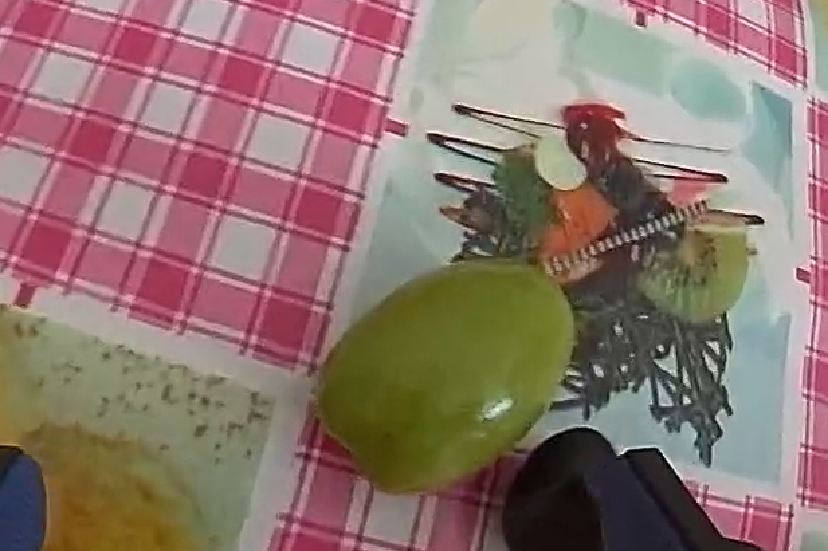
How far is the green fruit at <451, 368> from where the picture was taken? No need to be exact. Write numbers in words. five inches
The green fruit at <451, 368> less wide than 0.9 inches? Write 1 for yes and 0 for no. 0
